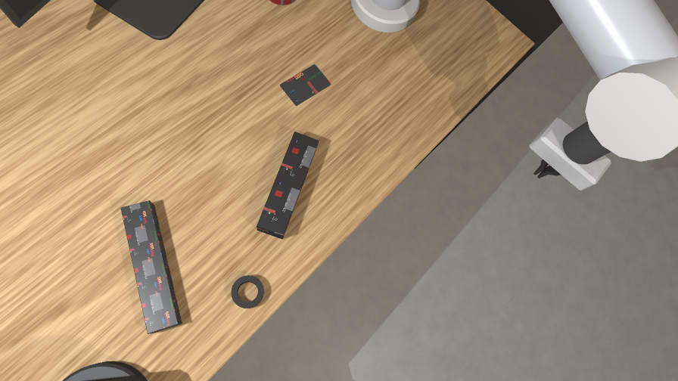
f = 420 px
<question>Tell me which of the card at column 305, row 85 and point column 563, row 181 is more distant from the lens. Return JSON.</question>
<answer>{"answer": "point column 563, row 181"}</answer>
<question>Work out how far the box at column 287, row 186 is from the camera's viewpoint. (Unit: inches) Return JSON.</question>
<answer>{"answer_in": 27.7}</answer>
<question>Point column 604, row 326 — depth in inches? Return JSON.</question>
<answer>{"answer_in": 64.7}</answer>
<question>If I drew a straight line from the card at column 305, row 85 to point column 135, row 44, how long would it be in inches? Return JSON.</question>
<answer>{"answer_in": 12.6}</answer>
<question>From the camera, how far is point column 319, row 291 in inches? Return JSON.</question>
<answer>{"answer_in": 59.0}</answer>
<question>Seen from the camera, which is farther off, point column 495, row 199 or point column 135, row 44? Return JSON.</question>
<answer>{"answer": "point column 495, row 199"}</answer>
